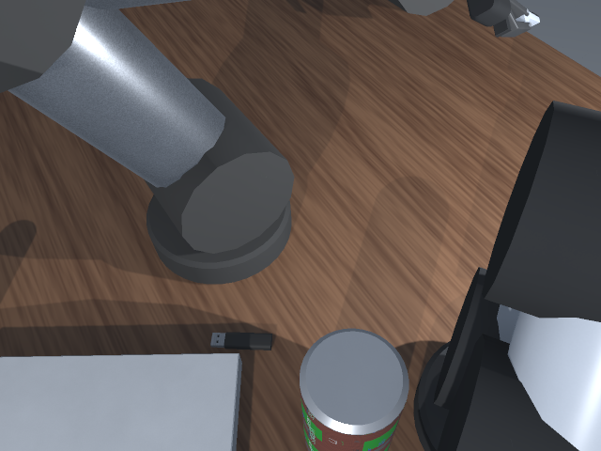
**Is the can at <352, 392> further away from the camera than the USB stick at <242, 340>?**
No

**Compute the depth of pixel <504, 353> in camera coordinates. A rough figure will do.**
Relative to the camera, pixel <504, 353> sits at a depth of 245 millimeters.

**Give the 3D distance separating the USB stick at <242, 340> and pixel <504, 353>. A rough figure will do.**
The straight-line distance between the USB stick at <242, 340> and pixel <504, 353> is 256 millimeters.

**Range to pixel <411, 356>? A rough figure will do.**
Pixel <411, 356> lies at roughly 445 millimeters from the camera.

**Can you tell me whether pixel <158, 269> or pixel <576, 398> is closer to the camera?**
Between pixel <158, 269> and pixel <576, 398>, the one more in the foreground is pixel <576, 398>.

**is pixel <328, 27> further away than 1000 millimeters from cam**
No

**Is pixel <219, 116> further away from the camera than pixel <74, 93>?**
Yes

